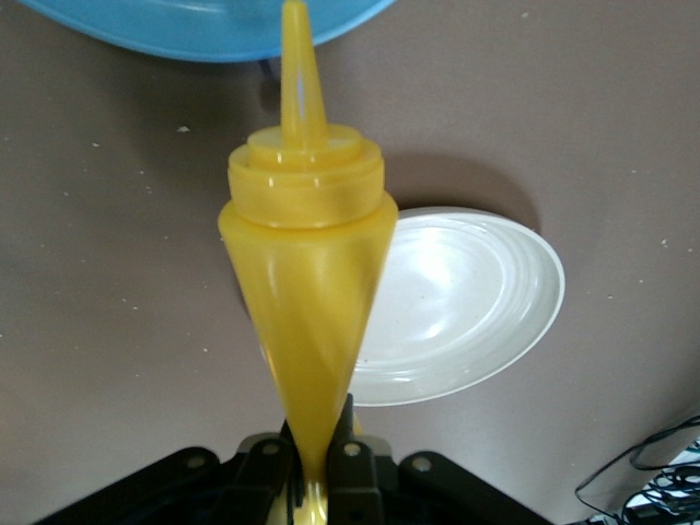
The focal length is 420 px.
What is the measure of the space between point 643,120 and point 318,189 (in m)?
0.207

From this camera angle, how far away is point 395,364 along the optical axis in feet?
1.130

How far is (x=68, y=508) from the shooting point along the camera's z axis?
0.303ft

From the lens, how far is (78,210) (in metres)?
0.212

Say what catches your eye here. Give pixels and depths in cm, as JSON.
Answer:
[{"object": "yellow squeeze bottle", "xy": [307, 264], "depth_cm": 10.7}]

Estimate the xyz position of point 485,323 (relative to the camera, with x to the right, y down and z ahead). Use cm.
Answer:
(10.0, 4.4, 32.0)

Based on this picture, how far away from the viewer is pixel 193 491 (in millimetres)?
102

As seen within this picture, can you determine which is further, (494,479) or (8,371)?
(494,479)

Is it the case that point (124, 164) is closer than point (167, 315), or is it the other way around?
point (124, 164)

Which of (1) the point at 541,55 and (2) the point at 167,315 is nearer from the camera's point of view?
(1) the point at 541,55

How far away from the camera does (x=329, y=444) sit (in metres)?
0.122

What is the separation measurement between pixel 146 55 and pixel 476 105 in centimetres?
14.6

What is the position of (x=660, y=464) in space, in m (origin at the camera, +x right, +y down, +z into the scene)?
(0.518, 0.337, 0.707)

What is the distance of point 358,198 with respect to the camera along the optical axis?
11.8cm

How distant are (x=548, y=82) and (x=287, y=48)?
13.9cm

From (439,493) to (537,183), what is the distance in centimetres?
19.4

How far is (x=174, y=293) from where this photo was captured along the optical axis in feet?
0.866

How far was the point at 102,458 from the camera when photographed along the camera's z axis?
40.8 centimetres
